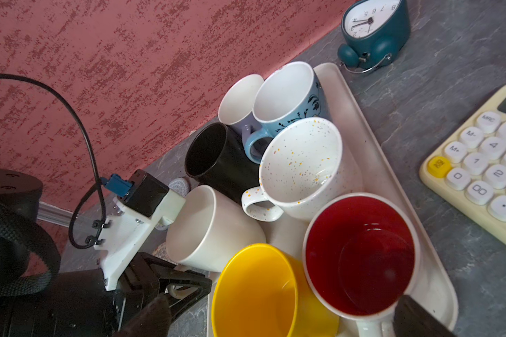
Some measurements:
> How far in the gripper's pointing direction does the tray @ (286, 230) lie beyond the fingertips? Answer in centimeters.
18.3
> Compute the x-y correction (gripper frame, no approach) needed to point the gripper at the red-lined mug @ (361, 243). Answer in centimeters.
8.8 right / 7.5 down
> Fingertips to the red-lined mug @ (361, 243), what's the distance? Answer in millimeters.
168
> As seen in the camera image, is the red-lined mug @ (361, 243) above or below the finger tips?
above
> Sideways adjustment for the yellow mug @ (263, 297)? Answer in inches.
0.5 left
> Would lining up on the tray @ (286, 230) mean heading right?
yes
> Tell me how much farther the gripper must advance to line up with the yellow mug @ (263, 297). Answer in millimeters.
103
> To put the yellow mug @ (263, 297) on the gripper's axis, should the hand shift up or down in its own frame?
down
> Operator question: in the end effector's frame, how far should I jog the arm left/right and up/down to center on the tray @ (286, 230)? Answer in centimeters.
1.3 right / 10.7 down
